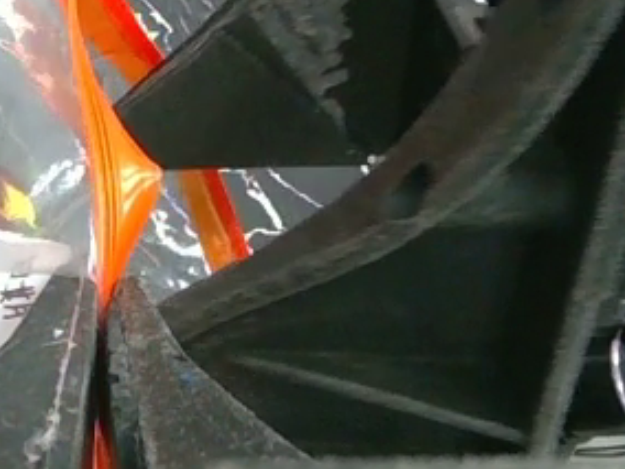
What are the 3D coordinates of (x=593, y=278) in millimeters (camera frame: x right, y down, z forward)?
(37, 6, 141)

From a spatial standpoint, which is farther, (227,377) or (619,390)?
(619,390)

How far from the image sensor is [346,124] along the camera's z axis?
9.80 inches

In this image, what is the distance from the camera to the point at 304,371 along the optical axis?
0.162 m

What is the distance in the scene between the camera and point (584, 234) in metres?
0.139

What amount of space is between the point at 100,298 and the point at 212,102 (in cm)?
11.4

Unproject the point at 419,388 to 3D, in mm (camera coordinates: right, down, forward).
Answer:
(16, 25, 164)

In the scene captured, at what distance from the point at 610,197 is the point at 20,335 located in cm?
7.8

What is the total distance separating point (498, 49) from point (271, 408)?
7.1cm

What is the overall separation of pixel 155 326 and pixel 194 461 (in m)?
0.040

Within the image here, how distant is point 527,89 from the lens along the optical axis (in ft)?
0.415

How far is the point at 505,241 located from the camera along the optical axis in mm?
151

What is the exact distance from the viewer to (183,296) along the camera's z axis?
162 mm

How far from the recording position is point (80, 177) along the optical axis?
14.8 centimetres

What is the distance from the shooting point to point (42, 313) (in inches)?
4.74

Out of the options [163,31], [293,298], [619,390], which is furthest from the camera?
[619,390]

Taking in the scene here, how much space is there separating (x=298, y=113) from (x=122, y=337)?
0.451ft

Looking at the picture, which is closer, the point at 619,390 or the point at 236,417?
the point at 236,417

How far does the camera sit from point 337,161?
25.5cm

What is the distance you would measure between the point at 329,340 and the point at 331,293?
1.0 centimetres

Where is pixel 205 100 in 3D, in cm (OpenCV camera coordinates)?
(-2.7, -3.3, 23.6)

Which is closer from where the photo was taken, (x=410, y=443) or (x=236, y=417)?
(x=236, y=417)

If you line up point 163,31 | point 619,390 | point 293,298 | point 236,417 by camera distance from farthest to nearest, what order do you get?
point 619,390 > point 163,31 > point 293,298 > point 236,417
